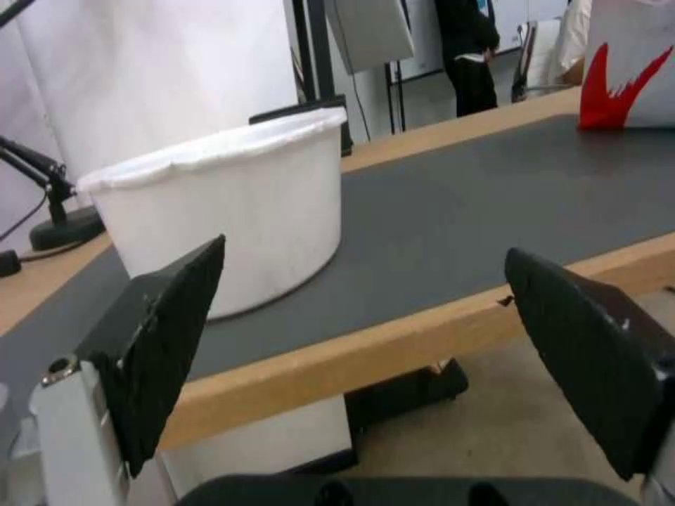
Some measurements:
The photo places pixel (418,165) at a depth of 52.6 centimeters.
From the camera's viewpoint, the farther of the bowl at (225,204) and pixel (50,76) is pixel (50,76).
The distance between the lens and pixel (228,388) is 21.3 centimeters.
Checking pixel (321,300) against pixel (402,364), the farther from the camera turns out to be pixel (321,300).
